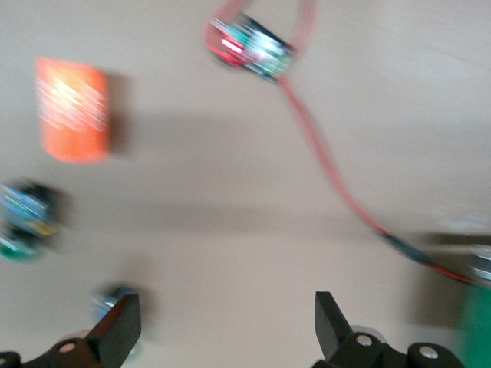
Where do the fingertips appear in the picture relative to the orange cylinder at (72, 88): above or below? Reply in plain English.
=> The fingertips appear below the orange cylinder at (72, 88) in the picture.
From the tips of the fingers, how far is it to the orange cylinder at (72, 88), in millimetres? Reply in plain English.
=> From the fingertips, the distance to the orange cylinder at (72, 88) comes to 216 mm.
